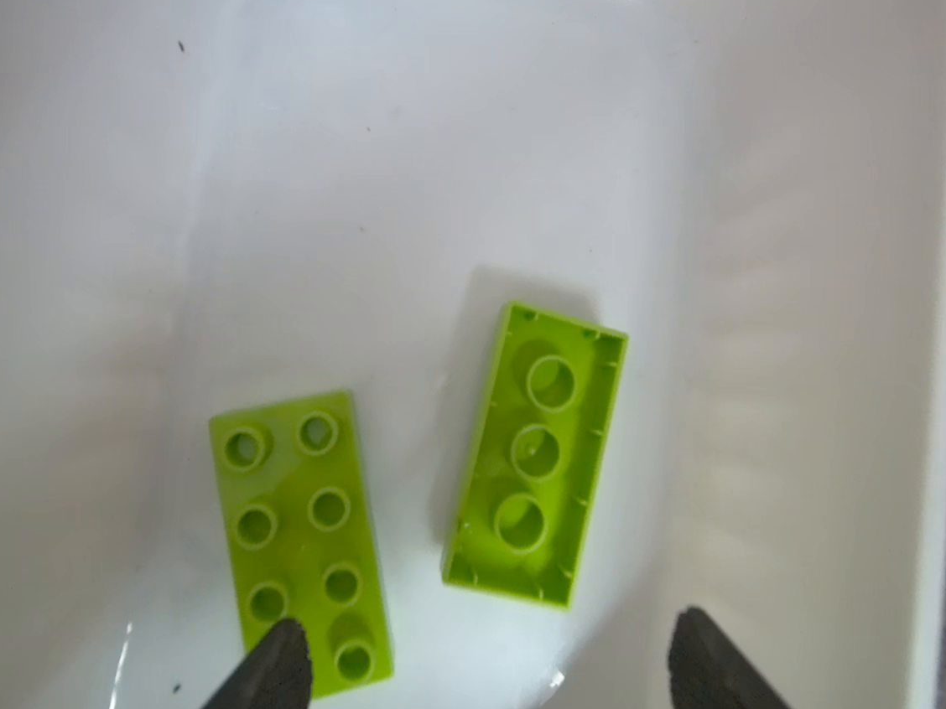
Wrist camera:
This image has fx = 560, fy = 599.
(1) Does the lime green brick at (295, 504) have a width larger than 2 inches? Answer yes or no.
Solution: No.
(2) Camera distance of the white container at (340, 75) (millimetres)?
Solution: 144 millimetres.
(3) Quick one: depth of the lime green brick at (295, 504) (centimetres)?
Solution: 13.0 centimetres.
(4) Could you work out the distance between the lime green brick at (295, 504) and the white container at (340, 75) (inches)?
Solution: 3.9 inches.
